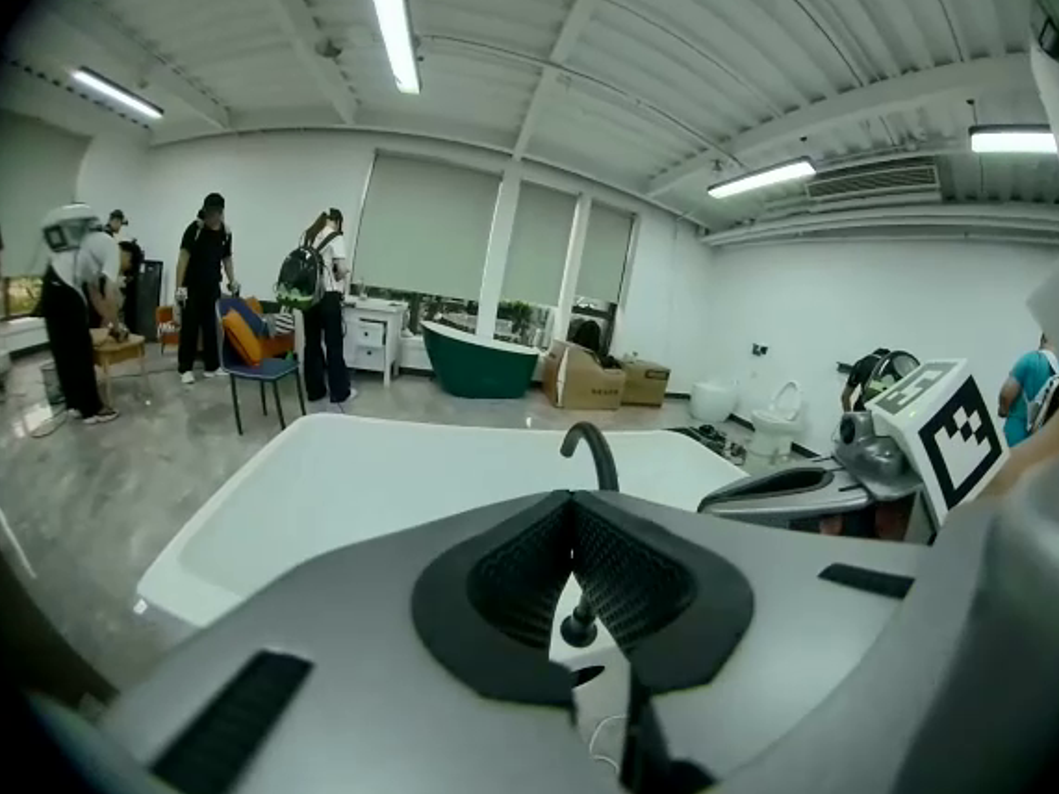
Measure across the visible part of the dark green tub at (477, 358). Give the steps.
True span: about 105.4 cm
Opposite edges: (426, 354), (531, 381)
Apparent span = sqrt((531 - 426)^2 + (381 - 354)^2) = 108 px
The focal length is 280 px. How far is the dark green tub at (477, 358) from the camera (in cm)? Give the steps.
Depth = focal length * true span / apparent span = 280 * 105.4 / 108 = 273.3 cm
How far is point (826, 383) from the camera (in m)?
2.314
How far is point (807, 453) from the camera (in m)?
2.379
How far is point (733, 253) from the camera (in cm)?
357.1
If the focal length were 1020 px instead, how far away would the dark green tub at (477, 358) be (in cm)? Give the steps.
Depth = focal length * true span / apparent span = 1020 * 105.4 / 108 = 995.4 cm
